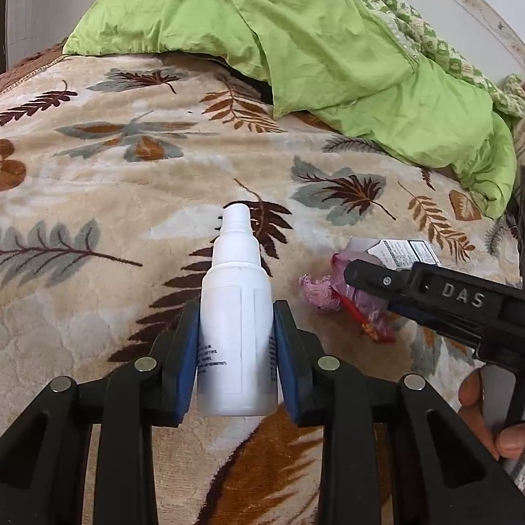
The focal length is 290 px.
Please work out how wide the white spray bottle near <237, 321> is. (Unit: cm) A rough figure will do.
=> 3 centimeters
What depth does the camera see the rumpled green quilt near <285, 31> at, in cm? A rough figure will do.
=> 36 centimeters
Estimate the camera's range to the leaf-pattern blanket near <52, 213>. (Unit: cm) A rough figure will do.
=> 19 centimeters
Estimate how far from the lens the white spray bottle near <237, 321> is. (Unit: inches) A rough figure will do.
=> 4 inches
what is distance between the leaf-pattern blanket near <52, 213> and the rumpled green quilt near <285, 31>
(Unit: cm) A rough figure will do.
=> 40 centimeters
